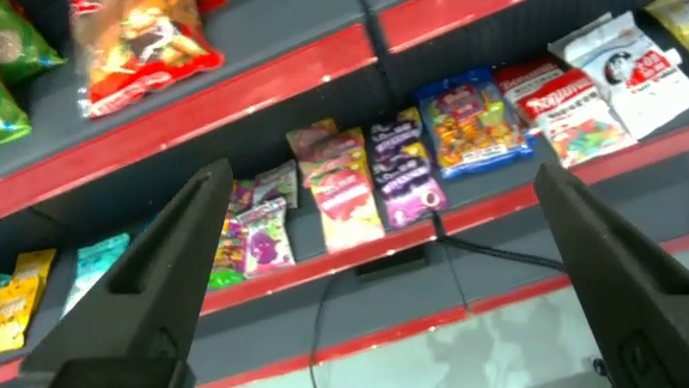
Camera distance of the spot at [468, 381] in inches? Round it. roughly 37 inches
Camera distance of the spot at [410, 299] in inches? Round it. roughly 40 inches
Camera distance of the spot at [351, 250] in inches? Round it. roughly 29 inches
